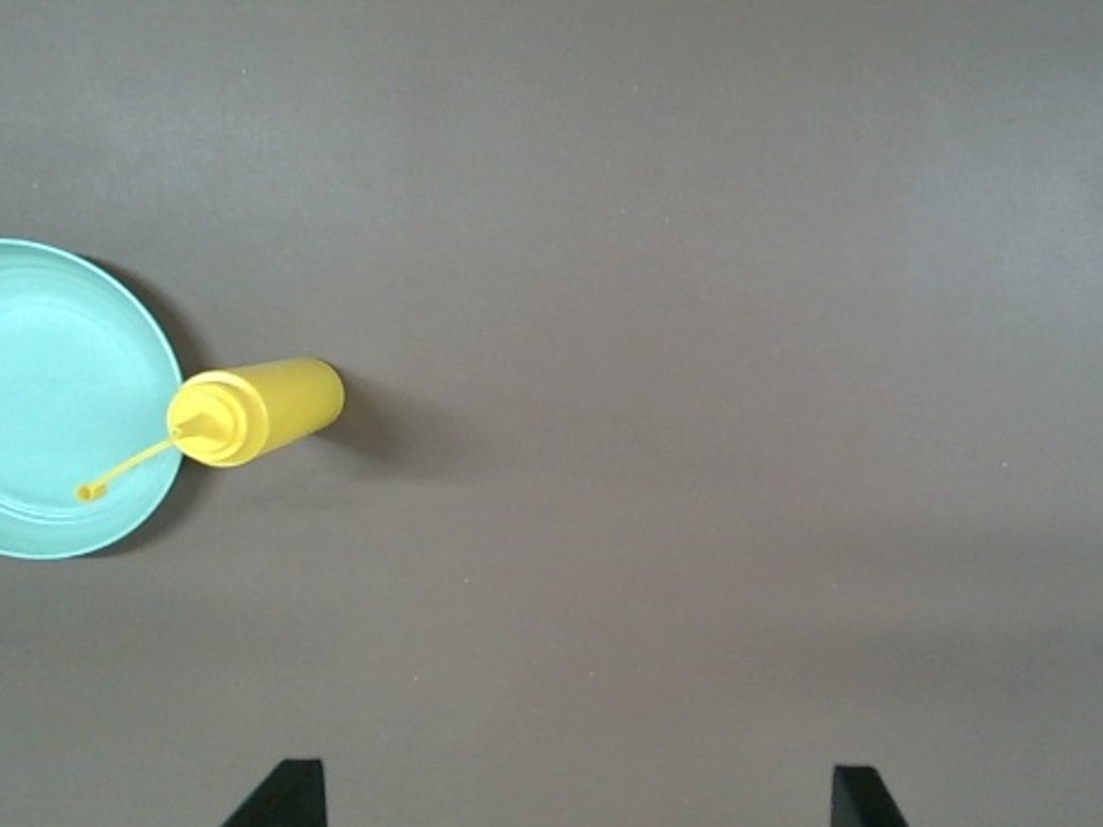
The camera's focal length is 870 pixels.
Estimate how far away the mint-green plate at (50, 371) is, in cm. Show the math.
True size ≈ 19.3 cm
Edge pixels: (52, 248), (52, 558)
Size in pixels = 558 - 248 = 310 px
Distance from the camera = focal length × true size / size in pixels = 870 × 19.3 / 310 = 54.2 cm
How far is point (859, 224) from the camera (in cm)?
54.5
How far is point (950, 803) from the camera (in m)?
0.622
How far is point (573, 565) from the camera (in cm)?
58.1
